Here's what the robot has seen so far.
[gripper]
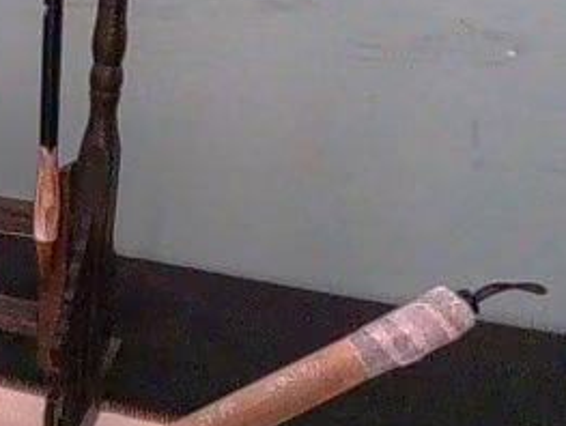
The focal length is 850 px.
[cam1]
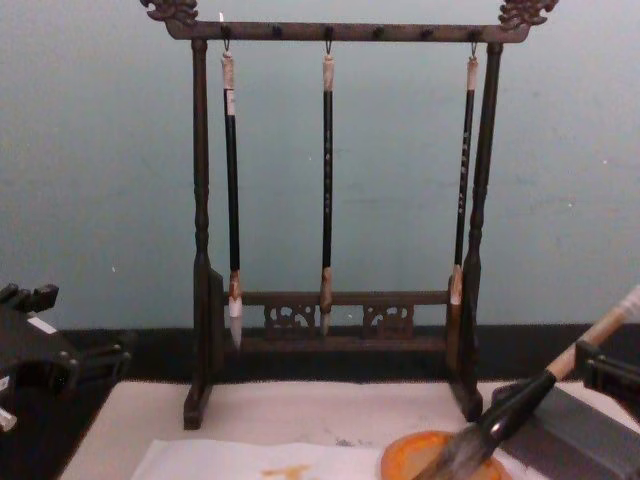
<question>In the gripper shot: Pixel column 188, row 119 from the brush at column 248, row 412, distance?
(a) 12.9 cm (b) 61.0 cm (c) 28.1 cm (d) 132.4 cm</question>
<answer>c</answer>
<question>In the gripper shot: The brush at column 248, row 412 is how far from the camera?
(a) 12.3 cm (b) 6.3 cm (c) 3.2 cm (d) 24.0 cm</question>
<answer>d</answer>
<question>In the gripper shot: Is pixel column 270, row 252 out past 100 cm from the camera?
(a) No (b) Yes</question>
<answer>a</answer>
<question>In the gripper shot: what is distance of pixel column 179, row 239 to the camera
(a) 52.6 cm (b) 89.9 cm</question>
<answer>a</answer>
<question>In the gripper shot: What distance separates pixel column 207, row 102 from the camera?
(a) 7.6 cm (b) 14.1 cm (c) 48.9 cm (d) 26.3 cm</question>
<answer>c</answer>
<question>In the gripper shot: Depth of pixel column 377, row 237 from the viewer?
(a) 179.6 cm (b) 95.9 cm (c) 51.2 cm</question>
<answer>c</answer>
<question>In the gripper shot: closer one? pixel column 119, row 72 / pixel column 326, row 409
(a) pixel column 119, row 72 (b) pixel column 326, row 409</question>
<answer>a</answer>
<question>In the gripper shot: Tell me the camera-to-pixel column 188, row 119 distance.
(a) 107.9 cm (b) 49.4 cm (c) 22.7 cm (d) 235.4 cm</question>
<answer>b</answer>
